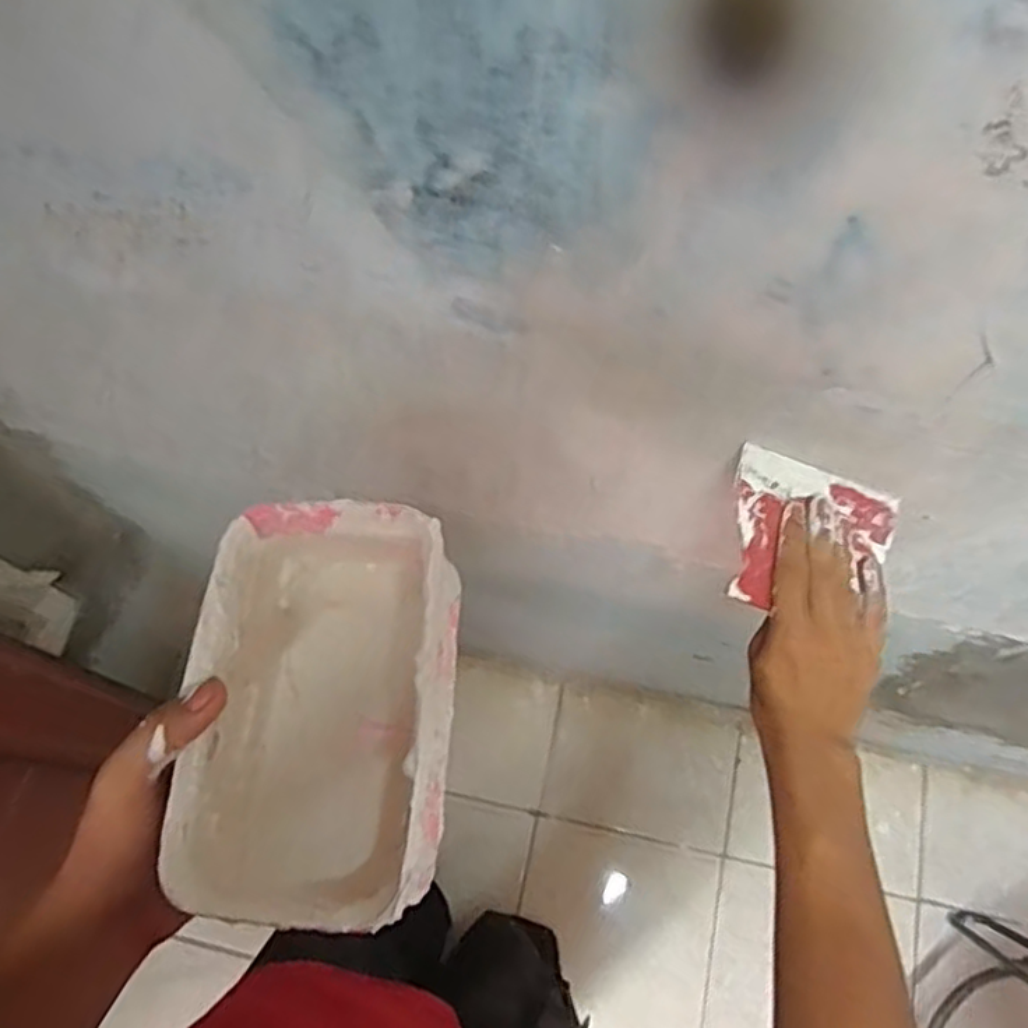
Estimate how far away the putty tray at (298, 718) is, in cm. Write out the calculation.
Edges: (333, 499), (293, 929)
Physical size ~ 20.5 cm
Size in the image = sqrt((333 - 293)**2 + (929 - 499)**2) = 432 px
Focal length ~ 860 px
Distance = focal length * physical size / size in the image = 860 * 20.5 / 432 = 40.8 cm
